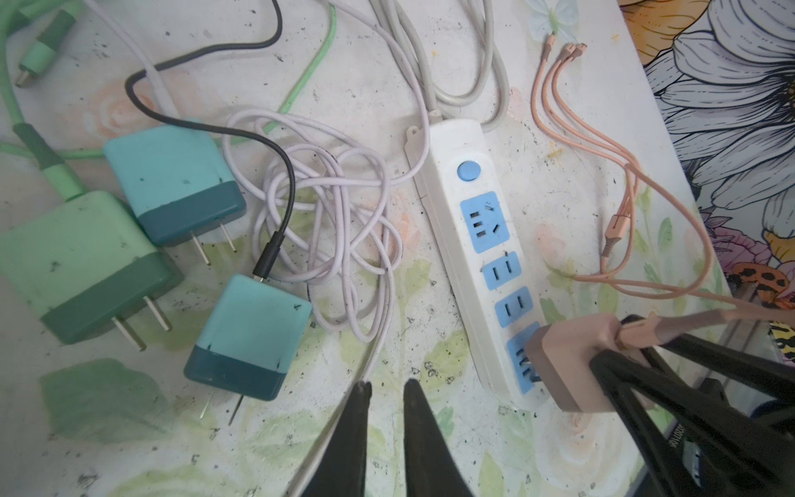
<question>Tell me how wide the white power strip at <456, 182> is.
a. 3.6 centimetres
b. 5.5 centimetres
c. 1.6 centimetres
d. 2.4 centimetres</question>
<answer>b</answer>
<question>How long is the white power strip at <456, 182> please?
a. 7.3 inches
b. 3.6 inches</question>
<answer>a</answer>
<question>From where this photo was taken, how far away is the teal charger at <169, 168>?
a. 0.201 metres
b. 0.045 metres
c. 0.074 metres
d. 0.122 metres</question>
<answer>d</answer>
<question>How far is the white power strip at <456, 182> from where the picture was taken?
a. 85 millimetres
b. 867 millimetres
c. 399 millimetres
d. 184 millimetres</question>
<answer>d</answer>
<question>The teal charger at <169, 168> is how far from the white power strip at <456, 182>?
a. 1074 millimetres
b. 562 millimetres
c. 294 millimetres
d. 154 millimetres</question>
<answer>d</answer>
